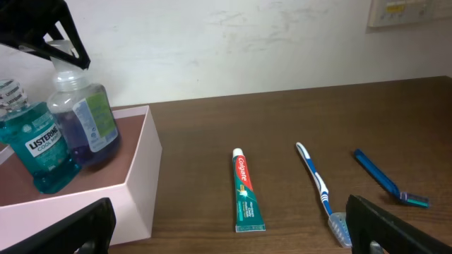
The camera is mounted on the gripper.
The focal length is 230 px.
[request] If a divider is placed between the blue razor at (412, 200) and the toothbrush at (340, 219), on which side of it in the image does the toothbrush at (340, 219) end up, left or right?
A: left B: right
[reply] A
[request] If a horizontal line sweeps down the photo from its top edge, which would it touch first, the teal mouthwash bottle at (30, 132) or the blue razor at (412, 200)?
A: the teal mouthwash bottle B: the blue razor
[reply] A
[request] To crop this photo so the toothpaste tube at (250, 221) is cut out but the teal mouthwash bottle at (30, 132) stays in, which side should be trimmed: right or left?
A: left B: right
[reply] B
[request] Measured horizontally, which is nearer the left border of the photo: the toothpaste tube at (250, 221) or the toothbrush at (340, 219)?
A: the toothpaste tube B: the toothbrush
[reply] A
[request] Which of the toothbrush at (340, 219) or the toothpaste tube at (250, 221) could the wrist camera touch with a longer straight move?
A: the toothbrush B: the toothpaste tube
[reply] B
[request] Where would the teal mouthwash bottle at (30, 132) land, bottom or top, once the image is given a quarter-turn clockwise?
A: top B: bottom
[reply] A
